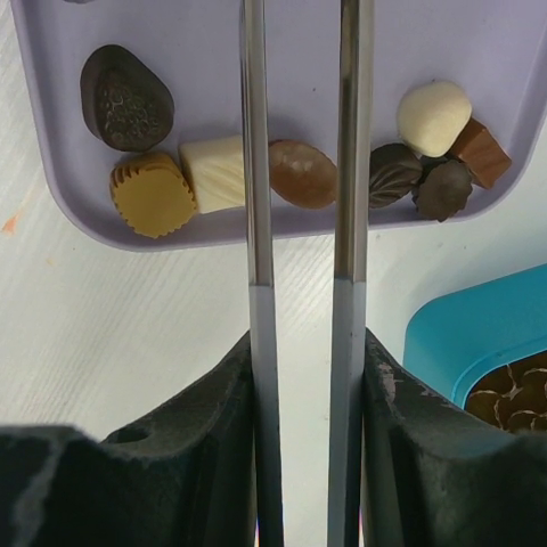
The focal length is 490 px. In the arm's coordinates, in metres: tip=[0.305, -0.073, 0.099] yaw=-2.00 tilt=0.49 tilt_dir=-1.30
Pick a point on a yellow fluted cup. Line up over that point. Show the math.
Yellow fluted cup: pixel (154, 194)
Where the gripper would land: (239, 224)
Error right in the image ≈ -0.033 m
Error up in the image ≈ 0.024 m
Image right, in the arm's axes = (cos(yaw), sin(yaw)) = (cos(-2.00), sin(-2.00)) = (-0.416, -0.909)
Image up, in the arm's axes = (-sin(yaw), cos(yaw)) = (0.909, -0.416)
Move = error right * image right + error up * image up = -0.033 * (-0.416, -0.909) + 0.024 * (0.909, -0.416) = (0.036, 0.020) m
Target = tip + move = (0.305, -0.073) + (0.036, 0.020) = (0.341, -0.053) m
Length of the move = sqrt(0.036^2 + 0.020^2) = 0.041 m
Lined up before moving (within 0.02 m)? 0.041 >= 0.02, so no
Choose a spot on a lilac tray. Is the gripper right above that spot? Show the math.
Lilac tray: pixel (463, 47)
Where the gripper would land: (239, 224)
Error right in the image ≈ 0.107 m
Error up in the image ≈ 0.064 m
Image right, in the arm's axes = (cos(yaw), sin(yaw)) = (cos(-2.00), sin(-2.00)) = (-0.416, -0.909)
Image up, in the arm's axes = (-sin(yaw), cos(yaw)) = (0.909, -0.416)
Move = error right * image right + error up * image up = 0.107 * (-0.416, -0.909) + 0.064 * (0.909, -0.416) = (0.014, -0.124) m
Target = tip + move = (0.305, -0.073) + (0.014, -0.124) = (0.319, -0.197) m
Length of the move = sqrt(0.014^2 + (-0.124)^2) = 0.125 m
Lined up (within 0.02 m)? 0.125 >= 0.02, so no
